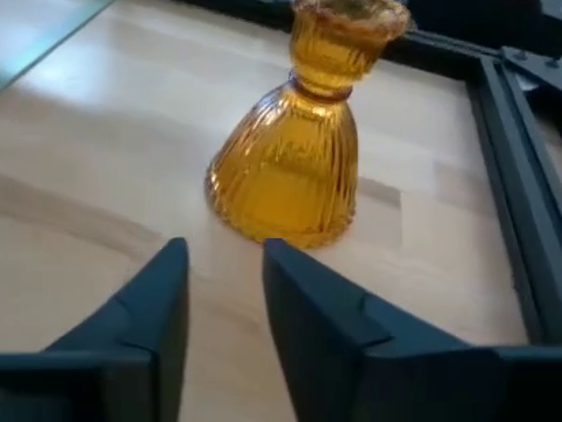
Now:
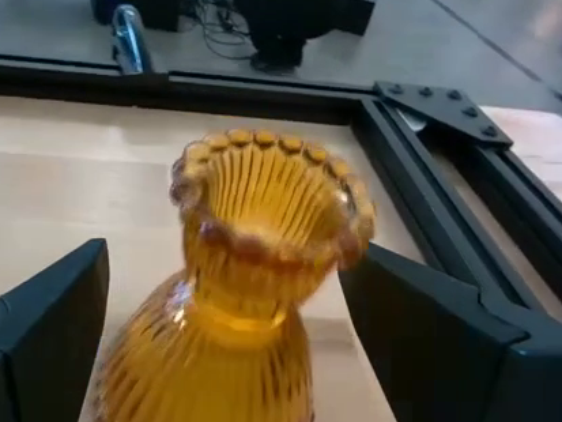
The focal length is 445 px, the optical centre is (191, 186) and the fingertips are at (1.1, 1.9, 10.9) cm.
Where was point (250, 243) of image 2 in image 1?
[324, 14]
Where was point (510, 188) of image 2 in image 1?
out of view
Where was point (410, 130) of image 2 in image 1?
[519, 89]
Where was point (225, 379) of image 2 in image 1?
[301, 133]
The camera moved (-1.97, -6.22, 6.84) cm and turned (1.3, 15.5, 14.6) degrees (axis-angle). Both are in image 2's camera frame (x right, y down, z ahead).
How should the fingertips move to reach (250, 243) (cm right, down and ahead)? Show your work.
Same point in image 1: (324, 14)
Lens distortion: small
Corrected for the turn = (324, 14) rotated by (-1.3, -15.5, -14.6) degrees = (157, 18)
Disparity in y = 18 - 243 = -225 px
Pixels from centre = 18 - 186 = -168 px
Depth = (focal length * move down - pixels from centre * move ahead) / disparity = (445 * (-6.22) - (-168) * 6.84) / (-225) = (-2767.9 - (-1149.12)) / (-225) = -1618.78 / (-225) = 7.2 cm
Right of the camera = (x - centre x) * depth / focal length = (250 - 191) * 7.2 / 445 = 1.0 cm
Down from the camera = (y - centre y) * depth / focal length = (243 - 186) * 7.2 / 445 = 0.9 cm
From the fingertips = (right, down, depth) - fingertips = (1.0, 0.9, 7.2) - (1.1, 1.9, 10.9) = (-0.1, -1.0, -3.7) cm
Between the fingers? no
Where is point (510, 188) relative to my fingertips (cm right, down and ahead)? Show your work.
Same point in image 1: out of view, so can't triangulate
Depth ~ 22.4 cm
Right of the camera ~ 16.3 cm
Down from the camera ~ 0.1 cm
From the fingertips = (right, down, depth) - fingertips = (16.3, 0.1, 22.4) - (1.1, 1.9, 10.9) = (15.2, -1.8, 11.5) cm
Between the fingers? no
